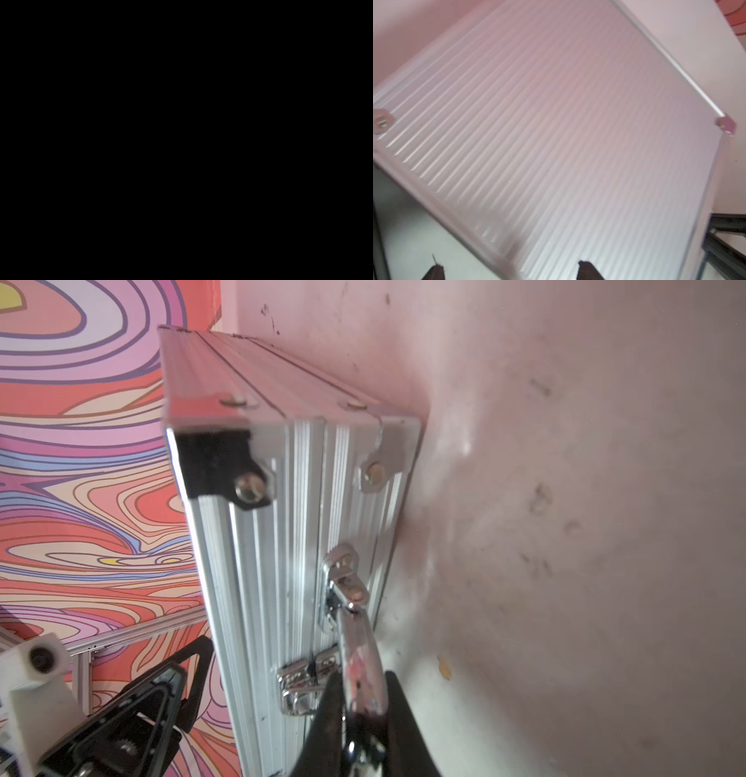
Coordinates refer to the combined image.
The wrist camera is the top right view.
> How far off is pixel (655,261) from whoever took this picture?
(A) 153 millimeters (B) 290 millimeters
A
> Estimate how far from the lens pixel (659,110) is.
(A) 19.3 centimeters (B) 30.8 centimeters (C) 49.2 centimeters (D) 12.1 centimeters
A
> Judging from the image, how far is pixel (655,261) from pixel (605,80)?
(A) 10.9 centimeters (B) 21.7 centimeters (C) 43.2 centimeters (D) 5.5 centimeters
A
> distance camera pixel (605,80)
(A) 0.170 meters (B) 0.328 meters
A
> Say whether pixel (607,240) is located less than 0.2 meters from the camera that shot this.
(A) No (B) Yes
B
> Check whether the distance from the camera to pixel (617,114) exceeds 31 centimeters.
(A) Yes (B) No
B
